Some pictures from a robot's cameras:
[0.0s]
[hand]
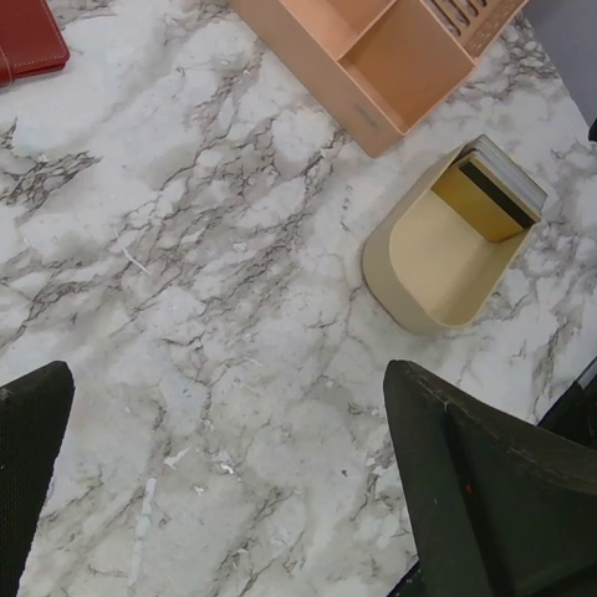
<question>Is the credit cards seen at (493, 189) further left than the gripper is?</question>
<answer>No</answer>
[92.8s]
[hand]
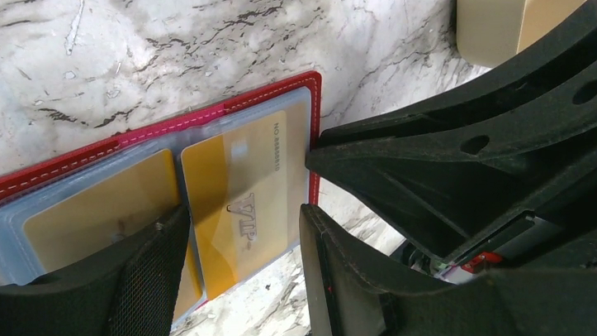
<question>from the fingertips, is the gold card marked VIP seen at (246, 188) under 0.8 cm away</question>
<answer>No</answer>
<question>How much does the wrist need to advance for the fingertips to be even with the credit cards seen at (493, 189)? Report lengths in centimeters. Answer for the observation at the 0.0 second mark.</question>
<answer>29.1 cm along the approach axis.</answer>
